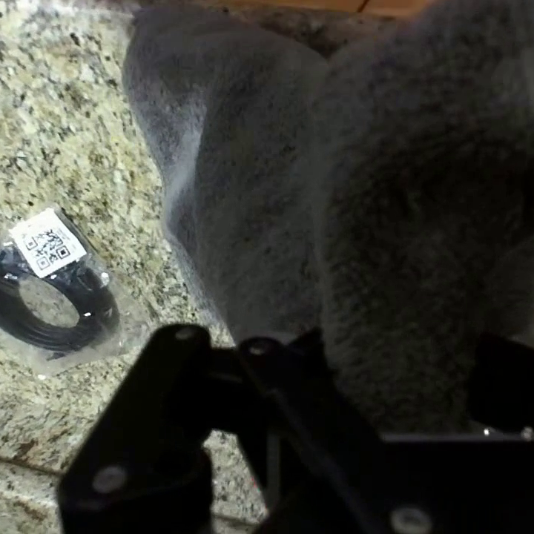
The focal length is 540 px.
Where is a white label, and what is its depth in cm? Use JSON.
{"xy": [48, 243], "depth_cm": 48.5}
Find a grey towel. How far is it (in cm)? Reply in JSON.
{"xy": [397, 139], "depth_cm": 11.3}
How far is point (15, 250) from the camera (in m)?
0.487
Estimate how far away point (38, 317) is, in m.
0.568
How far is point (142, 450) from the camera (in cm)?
9.1
